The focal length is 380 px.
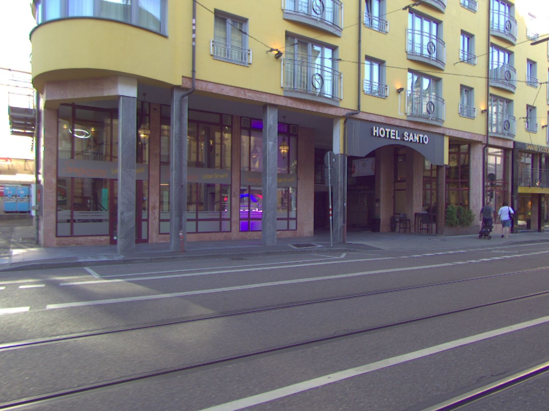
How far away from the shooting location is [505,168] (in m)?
23.6

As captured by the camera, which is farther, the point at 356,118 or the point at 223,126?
the point at 223,126

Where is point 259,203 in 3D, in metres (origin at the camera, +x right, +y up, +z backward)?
(-0.56, 0.07, -13.75)

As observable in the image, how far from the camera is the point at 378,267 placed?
7.98 m

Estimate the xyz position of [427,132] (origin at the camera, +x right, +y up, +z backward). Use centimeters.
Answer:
(742, 343, -1901)

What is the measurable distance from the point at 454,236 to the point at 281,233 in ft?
26.4

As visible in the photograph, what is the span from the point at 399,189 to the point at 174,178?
16.2 meters

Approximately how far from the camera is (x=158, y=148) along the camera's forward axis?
14.2 m

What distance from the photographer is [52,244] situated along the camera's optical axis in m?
9.20

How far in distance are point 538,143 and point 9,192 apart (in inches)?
1393

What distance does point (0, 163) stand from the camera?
25.5 metres

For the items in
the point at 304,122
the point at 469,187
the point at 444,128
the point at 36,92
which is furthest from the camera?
the point at 469,187

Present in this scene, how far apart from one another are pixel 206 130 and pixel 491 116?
1585cm

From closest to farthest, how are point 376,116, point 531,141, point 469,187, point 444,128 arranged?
point 376,116
point 444,128
point 469,187
point 531,141

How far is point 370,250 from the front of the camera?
35.3 ft

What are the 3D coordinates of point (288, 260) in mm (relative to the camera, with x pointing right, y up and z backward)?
(292, -1170, -8427)

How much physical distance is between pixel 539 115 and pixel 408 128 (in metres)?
13.4

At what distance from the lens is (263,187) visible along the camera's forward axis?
13.5m

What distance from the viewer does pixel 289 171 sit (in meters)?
17.7

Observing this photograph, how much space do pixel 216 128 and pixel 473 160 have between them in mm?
14228

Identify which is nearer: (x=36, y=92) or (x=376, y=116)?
(x=36, y=92)

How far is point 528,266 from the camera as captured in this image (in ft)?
29.4

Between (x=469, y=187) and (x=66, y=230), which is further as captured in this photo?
(x=469, y=187)
